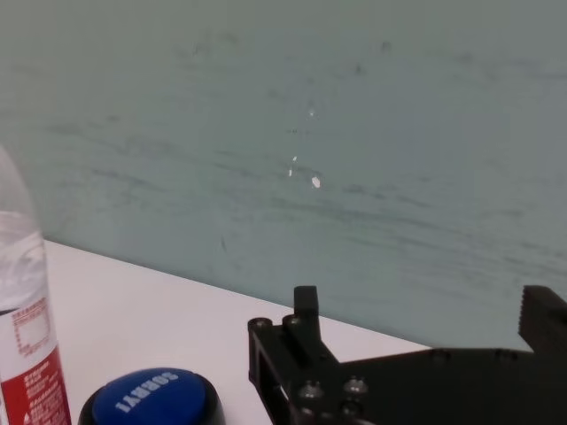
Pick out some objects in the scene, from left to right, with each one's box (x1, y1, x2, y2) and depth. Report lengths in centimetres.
clear plastic bottle: [0, 146, 71, 425], 24.8 cm
blue round button: [92, 368, 206, 425], 31.3 cm

